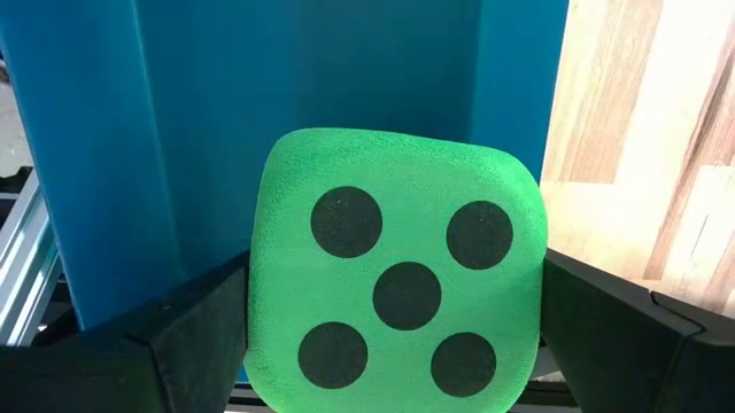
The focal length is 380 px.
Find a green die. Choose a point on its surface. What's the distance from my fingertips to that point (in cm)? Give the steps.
Where the fingertips would meet: pixel (401, 268), depth ≈ 10.9 cm
Green die: pixel (399, 235), depth ≈ 9.1 cm
Ahead = object depth − fingertip depth = 9.1 − 10.9 = -1.8 cm
Right of the fingertips ≈ -0.2 cm
Down from the fingertips ≈ -1.1 cm
Total distance = √(ahead² + right² + down²) = √((-1.8)² + (-0.2)² + (-1.1)²) = 2.1 cm
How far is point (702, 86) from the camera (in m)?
0.185
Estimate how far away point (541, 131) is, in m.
0.138
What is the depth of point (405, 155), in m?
0.089
